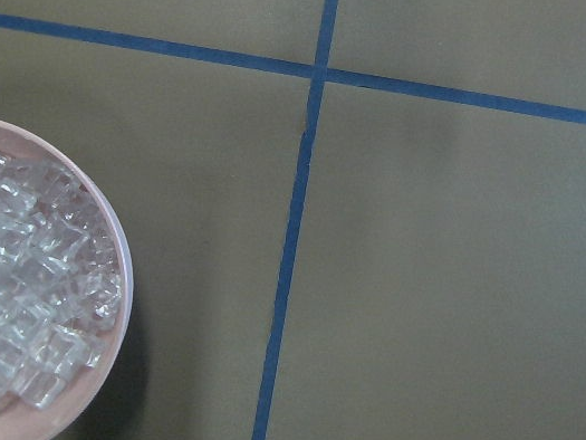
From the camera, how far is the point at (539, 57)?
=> 38.9 centimetres
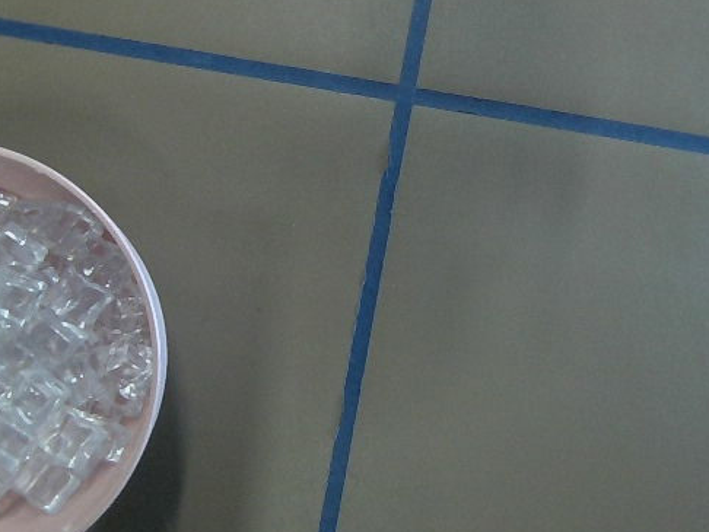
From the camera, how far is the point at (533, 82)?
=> 39.9 centimetres
